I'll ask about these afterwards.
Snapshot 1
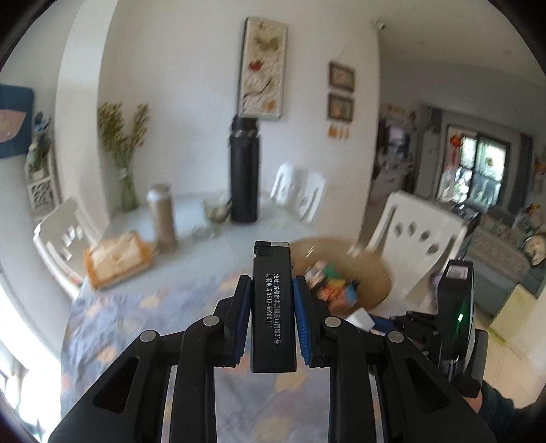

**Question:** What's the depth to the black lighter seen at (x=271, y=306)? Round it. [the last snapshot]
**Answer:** Close to 11 cm.

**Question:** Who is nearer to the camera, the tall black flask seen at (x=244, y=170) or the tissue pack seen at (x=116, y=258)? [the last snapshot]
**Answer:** the tissue pack

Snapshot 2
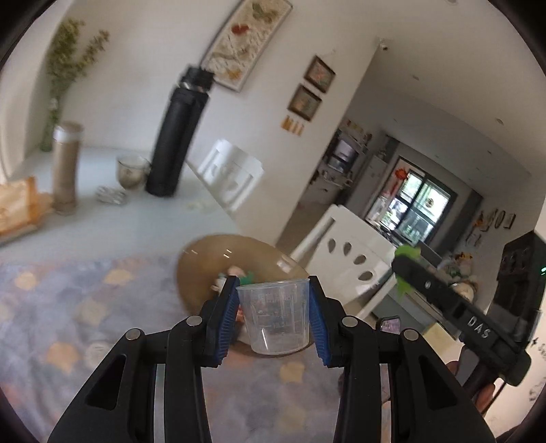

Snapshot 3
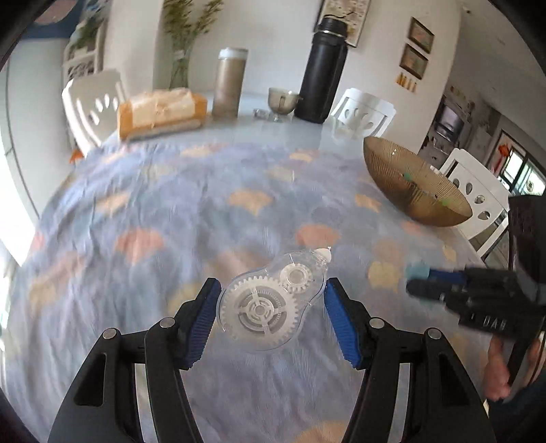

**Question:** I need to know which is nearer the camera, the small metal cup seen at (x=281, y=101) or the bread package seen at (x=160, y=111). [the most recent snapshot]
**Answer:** It looks like the bread package is nearer.

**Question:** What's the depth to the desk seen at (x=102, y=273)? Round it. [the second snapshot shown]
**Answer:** I'd estimate 27 cm.

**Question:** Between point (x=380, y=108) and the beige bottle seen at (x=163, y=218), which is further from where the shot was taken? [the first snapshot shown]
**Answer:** It's point (x=380, y=108).

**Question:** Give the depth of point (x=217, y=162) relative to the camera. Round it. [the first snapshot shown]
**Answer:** Approximately 108 cm.

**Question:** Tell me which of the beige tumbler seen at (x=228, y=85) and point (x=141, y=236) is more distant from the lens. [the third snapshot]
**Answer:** The beige tumbler seen at (x=228, y=85) is deeper.

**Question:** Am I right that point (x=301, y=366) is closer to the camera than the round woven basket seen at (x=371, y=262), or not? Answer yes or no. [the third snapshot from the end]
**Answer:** yes

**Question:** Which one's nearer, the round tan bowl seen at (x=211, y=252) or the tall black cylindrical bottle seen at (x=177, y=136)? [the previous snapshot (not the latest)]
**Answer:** Going with the round tan bowl.

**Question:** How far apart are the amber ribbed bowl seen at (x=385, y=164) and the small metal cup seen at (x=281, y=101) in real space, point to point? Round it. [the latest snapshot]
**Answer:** Around 45 cm, point to point.

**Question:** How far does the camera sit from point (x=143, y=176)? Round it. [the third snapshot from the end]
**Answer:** Estimated at 90 cm.

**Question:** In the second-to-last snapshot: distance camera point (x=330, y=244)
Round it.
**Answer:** The depth is 77 cm.

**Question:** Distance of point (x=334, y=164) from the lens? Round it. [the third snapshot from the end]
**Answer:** The camera is 145 cm from point (x=334, y=164).

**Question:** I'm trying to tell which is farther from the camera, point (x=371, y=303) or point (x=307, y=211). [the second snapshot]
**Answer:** That's point (x=307, y=211).

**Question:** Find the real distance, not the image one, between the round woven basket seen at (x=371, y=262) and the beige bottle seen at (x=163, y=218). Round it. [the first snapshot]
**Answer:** I'd say 56 cm.

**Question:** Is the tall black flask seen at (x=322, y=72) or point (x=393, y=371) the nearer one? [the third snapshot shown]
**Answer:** The nearer one is point (x=393, y=371).

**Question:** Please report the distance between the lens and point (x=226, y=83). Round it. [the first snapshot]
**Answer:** Depth: 89 cm.

